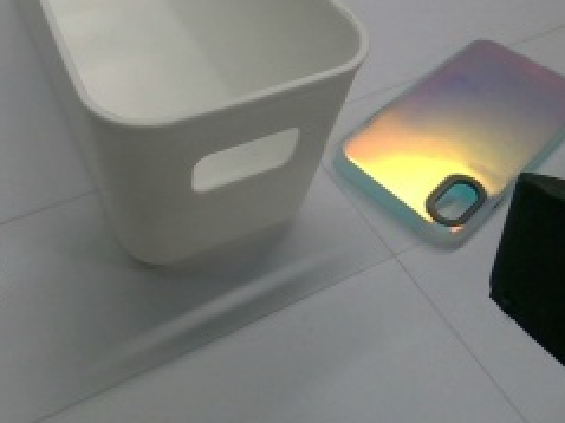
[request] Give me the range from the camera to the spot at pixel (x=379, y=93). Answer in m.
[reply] Approximately 0.307 meters.
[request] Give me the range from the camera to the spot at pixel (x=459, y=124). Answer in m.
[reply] Approximately 0.287 meters.
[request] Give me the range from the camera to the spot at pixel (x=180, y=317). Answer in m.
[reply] Approximately 0.208 meters.
